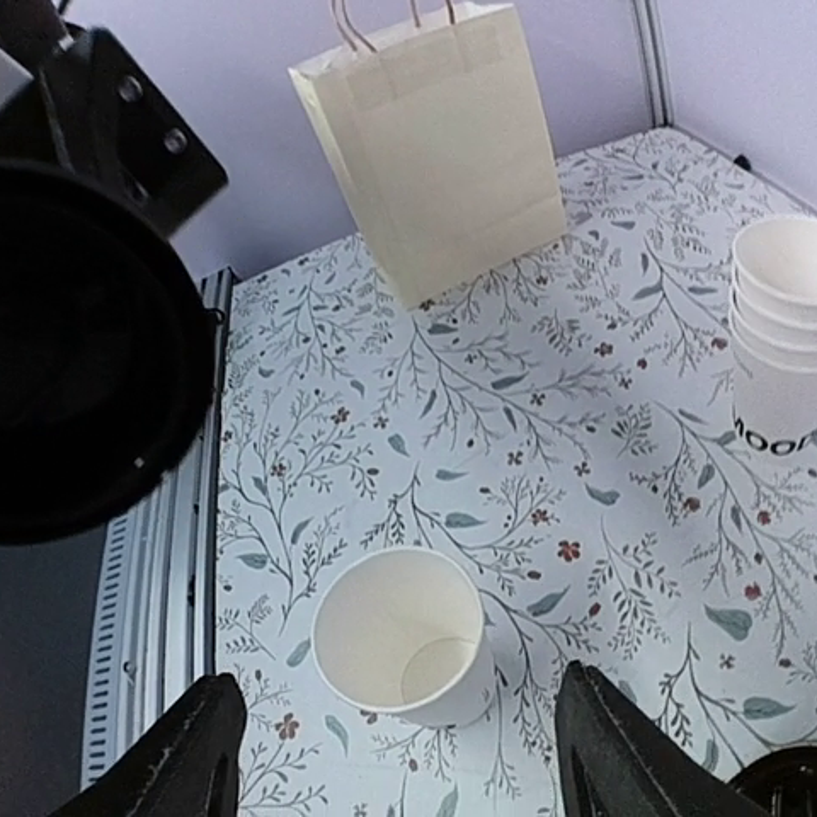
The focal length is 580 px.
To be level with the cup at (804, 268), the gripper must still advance 24 cm.
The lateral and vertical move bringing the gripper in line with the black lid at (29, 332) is 8 cm left and 6 cm up.
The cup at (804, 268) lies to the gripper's right.
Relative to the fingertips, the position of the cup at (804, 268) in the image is higher.
